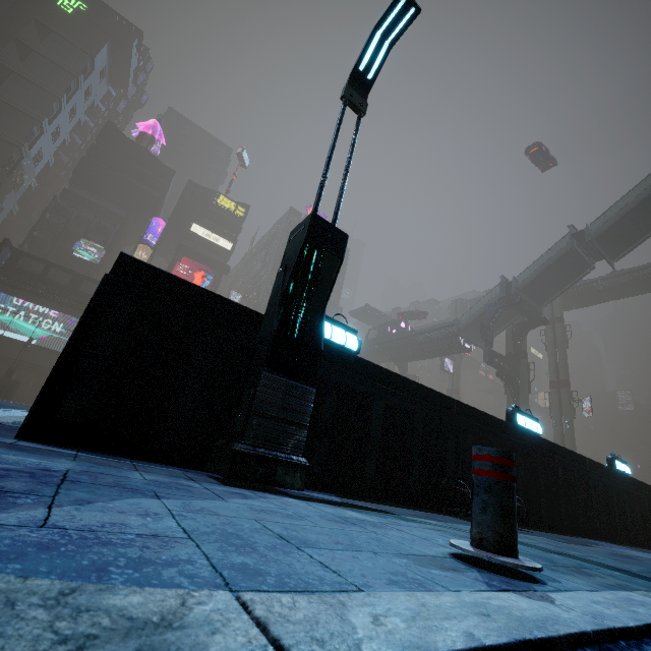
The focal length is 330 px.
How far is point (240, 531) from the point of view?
1.33 meters

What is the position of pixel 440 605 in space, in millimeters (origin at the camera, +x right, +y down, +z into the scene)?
(322, 782, 909)

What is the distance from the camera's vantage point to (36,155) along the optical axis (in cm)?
5609

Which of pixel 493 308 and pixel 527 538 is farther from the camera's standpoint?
pixel 493 308

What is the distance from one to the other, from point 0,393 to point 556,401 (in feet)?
204

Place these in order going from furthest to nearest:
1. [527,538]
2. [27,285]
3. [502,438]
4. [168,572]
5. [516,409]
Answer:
[27,285] > [516,409] > [502,438] > [527,538] > [168,572]

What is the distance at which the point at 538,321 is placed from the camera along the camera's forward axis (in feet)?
114

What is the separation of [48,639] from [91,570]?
0.34 m

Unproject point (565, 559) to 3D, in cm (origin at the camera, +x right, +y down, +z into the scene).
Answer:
(202, 197, 274)

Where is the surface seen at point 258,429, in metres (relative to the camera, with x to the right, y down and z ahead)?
(-0.62, 0.96, 3.01)

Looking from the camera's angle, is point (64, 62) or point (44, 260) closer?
point (44, 260)

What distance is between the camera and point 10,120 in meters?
50.9

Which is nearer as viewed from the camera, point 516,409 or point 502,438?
point 502,438

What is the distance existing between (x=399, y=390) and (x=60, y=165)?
320ft

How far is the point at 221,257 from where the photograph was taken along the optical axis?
6172 cm

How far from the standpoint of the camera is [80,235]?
49281 millimetres

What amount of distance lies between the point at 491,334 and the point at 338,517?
1377 inches

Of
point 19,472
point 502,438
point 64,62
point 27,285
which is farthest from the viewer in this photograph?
point 64,62

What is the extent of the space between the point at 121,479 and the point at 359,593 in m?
1.68

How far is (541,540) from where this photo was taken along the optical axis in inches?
165

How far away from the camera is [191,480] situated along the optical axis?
2555 millimetres

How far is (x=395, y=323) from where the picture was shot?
49000mm

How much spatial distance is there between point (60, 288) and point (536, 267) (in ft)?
170
